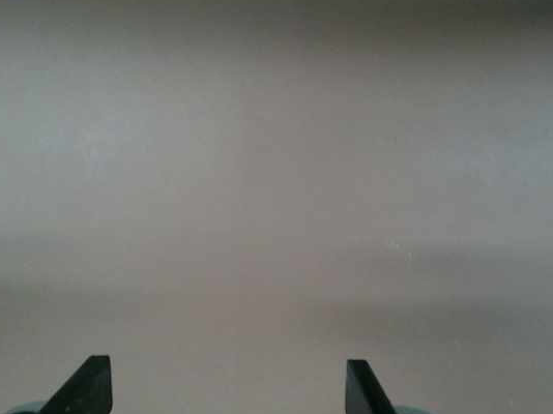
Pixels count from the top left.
Operator: How far back from the lens is the spot at pixel (x=442, y=206), in centimetres?
Robot: 49.1 cm
Operator: How far does the spot at pixel (x=402, y=184) lie from the point of view of this shot, in centimetres?
Robot: 49.0 cm
Operator: Where along the depth axis is the spot at pixel (x=249, y=382), counting from the camera, in centimetres?
Robot: 50.8 cm
Operator: please estimate depth for the spot at pixel (x=18, y=358)
In centimetres, please.
Robot: 51.3 cm
Operator: how far away is the spot at pixel (x=163, y=140) from the camera in this shot
In centimetres, please.
Robot: 49.3 cm
Operator: What's the z-distance of the spot at pixel (x=312, y=59) from the camera, in centimetres?
Robot: 48.4 cm
